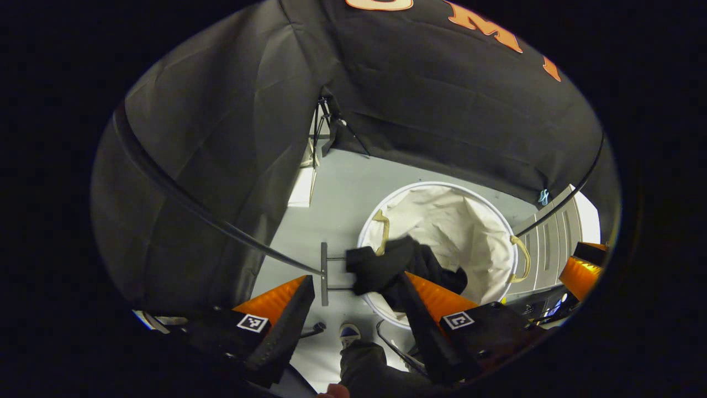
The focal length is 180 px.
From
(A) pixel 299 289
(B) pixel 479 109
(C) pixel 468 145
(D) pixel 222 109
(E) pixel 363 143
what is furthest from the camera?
(E) pixel 363 143

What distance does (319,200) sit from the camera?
0.87 m

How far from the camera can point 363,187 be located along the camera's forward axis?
2.968ft

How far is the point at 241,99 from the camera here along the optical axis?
0.43 m

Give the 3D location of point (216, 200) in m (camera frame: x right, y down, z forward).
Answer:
(-0.475, 0.000, 0.481)

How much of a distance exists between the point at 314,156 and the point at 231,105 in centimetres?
50.1

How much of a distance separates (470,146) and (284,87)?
3.177 ft

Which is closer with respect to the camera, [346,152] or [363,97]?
[363,97]

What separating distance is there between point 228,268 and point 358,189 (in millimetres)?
756

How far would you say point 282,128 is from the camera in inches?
25.89

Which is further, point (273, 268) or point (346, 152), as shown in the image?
point (346, 152)

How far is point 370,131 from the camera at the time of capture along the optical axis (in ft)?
2.95

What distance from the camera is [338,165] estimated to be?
97.8 centimetres

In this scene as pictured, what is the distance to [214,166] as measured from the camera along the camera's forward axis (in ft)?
1.45

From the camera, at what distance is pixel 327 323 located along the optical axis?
22.32 inches

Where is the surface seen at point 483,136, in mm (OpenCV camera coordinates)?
(672, -376, 671)

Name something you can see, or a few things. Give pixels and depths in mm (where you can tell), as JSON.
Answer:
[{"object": "white round laundry hamper", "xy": [458, 213], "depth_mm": 427}, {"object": "black garment", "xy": [395, 265]}, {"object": "grey floor", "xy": [342, 188], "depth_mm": 902}]

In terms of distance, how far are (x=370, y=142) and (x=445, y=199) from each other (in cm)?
67.4
